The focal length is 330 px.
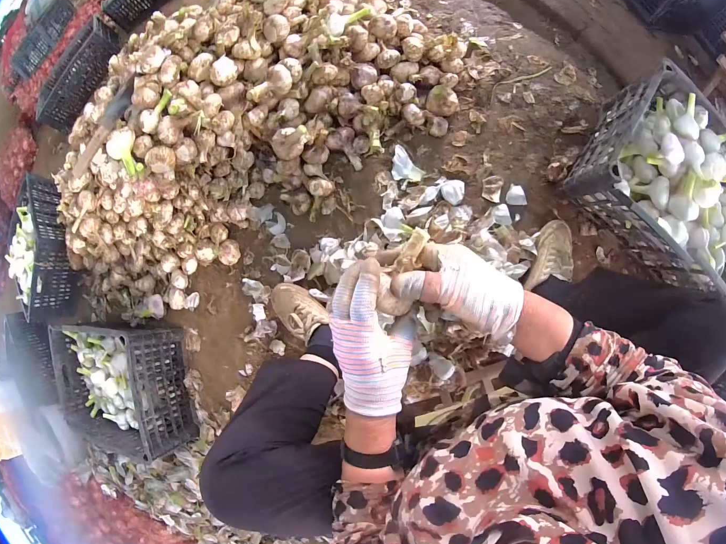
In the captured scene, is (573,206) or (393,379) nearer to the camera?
(393,379)

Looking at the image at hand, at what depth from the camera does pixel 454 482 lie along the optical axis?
0.235m

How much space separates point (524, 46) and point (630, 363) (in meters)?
0.815

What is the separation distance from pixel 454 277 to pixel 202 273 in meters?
0.705

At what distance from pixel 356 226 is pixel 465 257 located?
41.9 centimetres

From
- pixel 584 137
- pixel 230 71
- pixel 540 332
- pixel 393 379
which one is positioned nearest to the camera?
pixel 540 332

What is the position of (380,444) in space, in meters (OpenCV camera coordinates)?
(0.013, 0.187, 0.319)

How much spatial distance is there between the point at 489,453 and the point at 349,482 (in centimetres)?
17.5

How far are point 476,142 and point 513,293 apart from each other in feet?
1.660

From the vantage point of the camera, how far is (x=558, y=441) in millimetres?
205

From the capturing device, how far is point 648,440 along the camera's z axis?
0.441ft

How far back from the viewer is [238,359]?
75.8 cm

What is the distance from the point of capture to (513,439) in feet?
0.772

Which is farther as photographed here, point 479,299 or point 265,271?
point 265,271

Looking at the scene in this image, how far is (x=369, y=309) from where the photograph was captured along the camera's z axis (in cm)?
30.5

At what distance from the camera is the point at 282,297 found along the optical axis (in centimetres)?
68.4

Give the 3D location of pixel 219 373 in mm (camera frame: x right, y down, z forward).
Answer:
(-374, 254, 746)

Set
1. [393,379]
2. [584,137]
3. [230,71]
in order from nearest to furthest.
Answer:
[393,379] → [230,71] → [584,137]

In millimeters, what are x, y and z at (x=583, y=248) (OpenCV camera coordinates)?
(523, -55, 651)

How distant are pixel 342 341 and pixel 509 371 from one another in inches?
7.65

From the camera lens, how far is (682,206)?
37.5cm

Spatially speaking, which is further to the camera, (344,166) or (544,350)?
(344,166)

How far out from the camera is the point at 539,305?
287 millimetres
